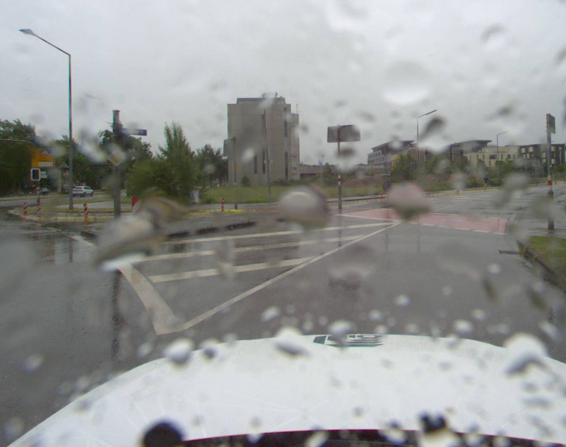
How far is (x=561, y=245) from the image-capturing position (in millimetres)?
8642

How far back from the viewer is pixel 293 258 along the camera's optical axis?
8812mm

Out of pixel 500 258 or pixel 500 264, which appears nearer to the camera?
pixel 500 264

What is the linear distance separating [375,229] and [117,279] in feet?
24.4

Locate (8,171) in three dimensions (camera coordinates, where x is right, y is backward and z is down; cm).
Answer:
(-4956, -8423, -1002)

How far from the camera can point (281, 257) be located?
28.9 feet

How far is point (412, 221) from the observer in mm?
14965

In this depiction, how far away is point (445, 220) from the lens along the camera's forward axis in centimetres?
1536

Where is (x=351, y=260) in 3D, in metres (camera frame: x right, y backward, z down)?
(1.39, -8.13, 0.70)

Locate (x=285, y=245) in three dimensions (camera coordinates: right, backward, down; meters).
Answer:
(0.14, -10.32, 0.51)

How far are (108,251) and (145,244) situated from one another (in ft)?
2.78

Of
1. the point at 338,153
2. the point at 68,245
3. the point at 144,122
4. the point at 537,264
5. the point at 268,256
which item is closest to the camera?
the point at 537,264

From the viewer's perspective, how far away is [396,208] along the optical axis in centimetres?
2125

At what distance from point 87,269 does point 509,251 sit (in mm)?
10172

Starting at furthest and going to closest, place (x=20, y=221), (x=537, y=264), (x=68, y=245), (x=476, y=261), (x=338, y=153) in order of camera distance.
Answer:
1. (x=20, y=221)
2. (x=338, y=153)
3. (x=68, y=245)
4. (x=476, y=261)
5. (x=537, y=264)

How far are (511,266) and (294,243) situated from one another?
5159 mm

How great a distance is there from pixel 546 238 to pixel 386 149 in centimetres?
1437

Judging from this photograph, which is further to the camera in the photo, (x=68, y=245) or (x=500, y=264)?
(x=68, y=245)

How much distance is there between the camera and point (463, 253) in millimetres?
8521

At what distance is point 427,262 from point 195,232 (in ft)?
22.9

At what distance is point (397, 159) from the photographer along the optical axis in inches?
2253

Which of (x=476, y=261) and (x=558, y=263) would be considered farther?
(x=476, y=261)

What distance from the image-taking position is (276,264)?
8047 mm
